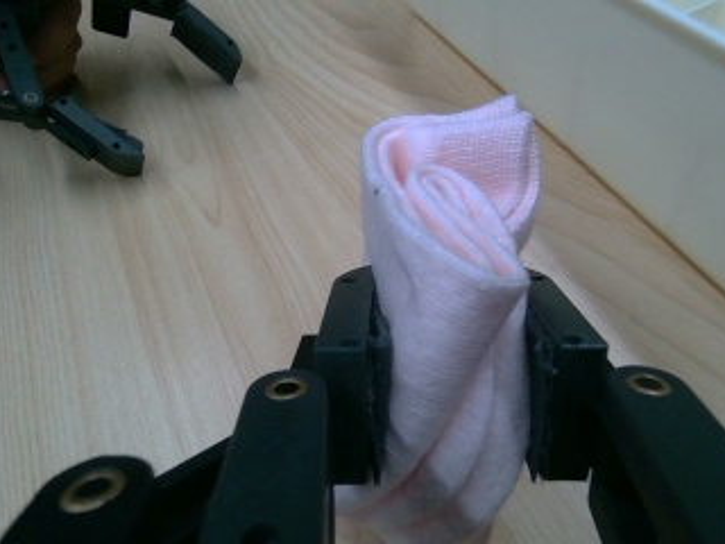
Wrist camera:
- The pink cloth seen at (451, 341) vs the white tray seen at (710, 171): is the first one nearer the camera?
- Yes.
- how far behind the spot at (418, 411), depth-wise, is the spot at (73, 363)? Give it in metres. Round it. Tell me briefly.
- By about 0.11 meters.
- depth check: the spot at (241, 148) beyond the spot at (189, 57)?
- No.
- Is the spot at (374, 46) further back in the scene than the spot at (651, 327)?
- Yes.
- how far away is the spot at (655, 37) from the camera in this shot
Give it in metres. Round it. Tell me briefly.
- Looks like 0.13 meters.
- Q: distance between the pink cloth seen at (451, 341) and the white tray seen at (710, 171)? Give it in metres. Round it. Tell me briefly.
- About 0.12 meters apart.
